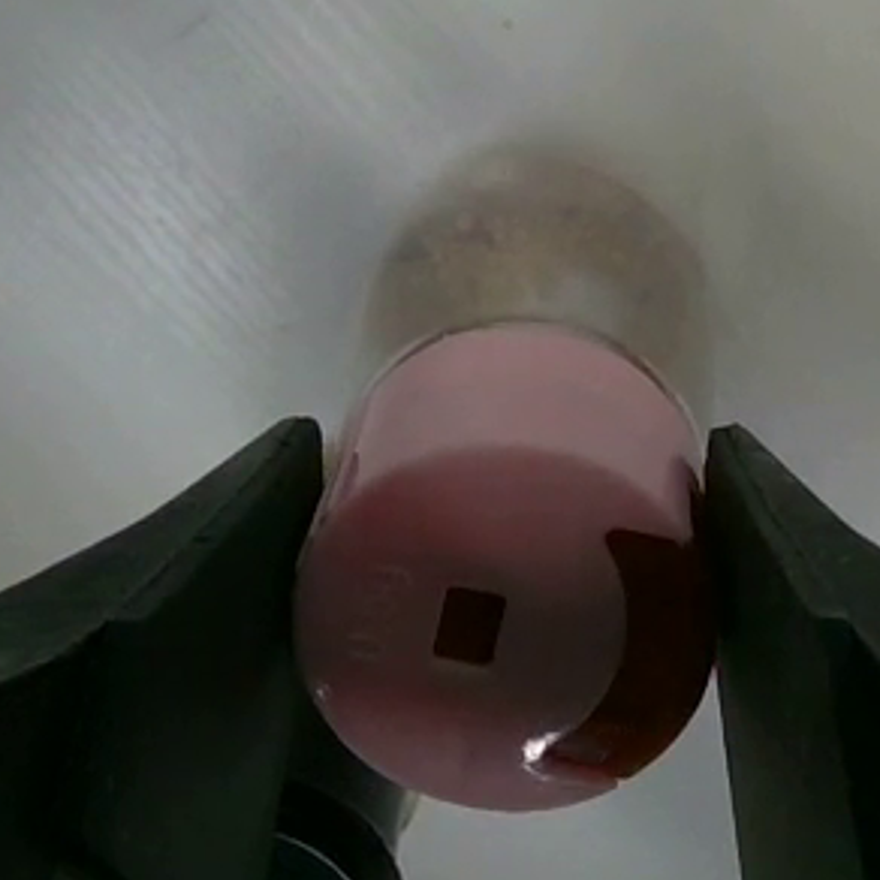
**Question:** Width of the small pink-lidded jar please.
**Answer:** 0.040 m

